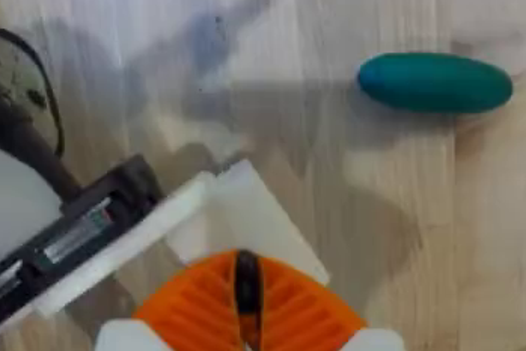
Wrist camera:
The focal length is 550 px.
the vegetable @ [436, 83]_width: 3 cm.
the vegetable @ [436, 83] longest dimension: 9 cm.
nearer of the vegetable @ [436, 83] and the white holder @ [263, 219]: The white holder.
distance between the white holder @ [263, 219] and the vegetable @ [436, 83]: 18 cm.
